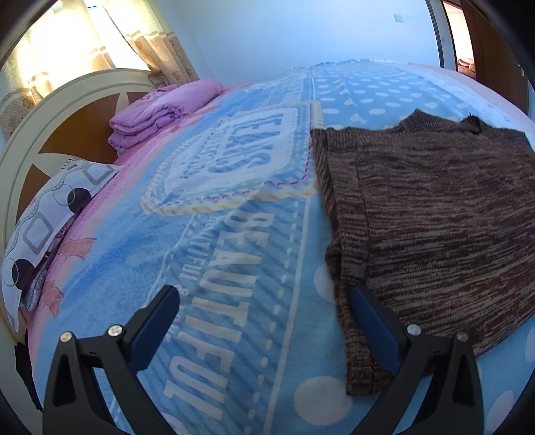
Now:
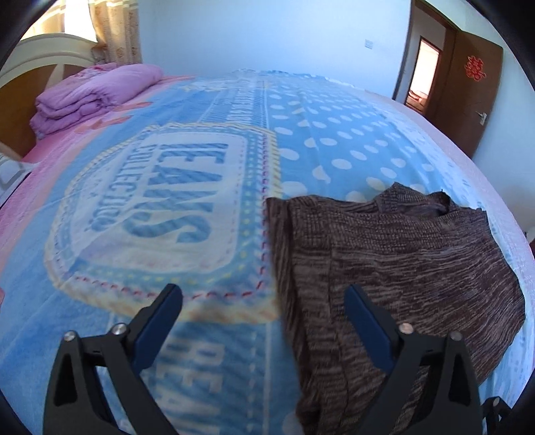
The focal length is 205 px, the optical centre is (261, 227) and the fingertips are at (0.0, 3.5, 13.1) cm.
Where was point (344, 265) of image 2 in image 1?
[370, 153]
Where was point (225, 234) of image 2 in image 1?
[281, 157]
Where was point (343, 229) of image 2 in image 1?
[369, 137]
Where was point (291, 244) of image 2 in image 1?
[327, 150]
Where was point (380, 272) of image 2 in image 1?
[409, 162]
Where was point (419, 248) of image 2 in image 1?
[448, 147]
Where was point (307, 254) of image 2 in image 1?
[338, 152]
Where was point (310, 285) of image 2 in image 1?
[340, 166]
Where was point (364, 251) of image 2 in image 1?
[391, 146]
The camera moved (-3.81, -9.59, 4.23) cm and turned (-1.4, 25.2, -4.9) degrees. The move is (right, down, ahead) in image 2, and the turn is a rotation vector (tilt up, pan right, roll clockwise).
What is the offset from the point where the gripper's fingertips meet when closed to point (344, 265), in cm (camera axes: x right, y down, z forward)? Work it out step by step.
Match in image 1: (370, 153)
Lens distortion: too large to triangulate
Depth by eye: about 15.2 cm
Right of the camera: about 6.7 cm
Down from the camera: about 3.0 cm
From the fingertips = (right, down, depth) - fingertips = (6.7, 3.0, 15.2) - (0.0, 3.5, 13.1) = (6.7, -0.5, 2.1) cm
Would the fingertips close on that exact spot? no
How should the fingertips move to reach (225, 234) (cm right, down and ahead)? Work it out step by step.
Match in image 1: (281, 157)
Lens distortion: small
With the camera's turn undone = (281, 157) rotated by (1.4, -25.2, 4.9) degrees = (195, 146)
Shift in y = 146 - 234 = -88 px
Pixels from centre = 146 - 227 = -81 px
Depth = (focal length * move down - pixels from centre * move ahead) / shift = (205 * (-9.59) - (-81) * 4.23) / (-88) = (-1965.95 - (-342.63)) / (-88) = -1623.32 / (-88) = 18.4 cm
Right of the camera = (x - centre x) * depth / focal length = (225 - 261) * 18.4 / 205 = -3.2 cm
Down from the camera = (y - centre y) * depth / focal length = (234 - 227) * 18.4 / 205 = 0.6 cm
From the fingertips = (right, down, depth) - fingertips = (-3.2, 0.6, 18.4) - (0.0, 3.5, 13.1) = (-3.2, -2.9, 5.3) cm
Would the fingertips close on that exact spot? no
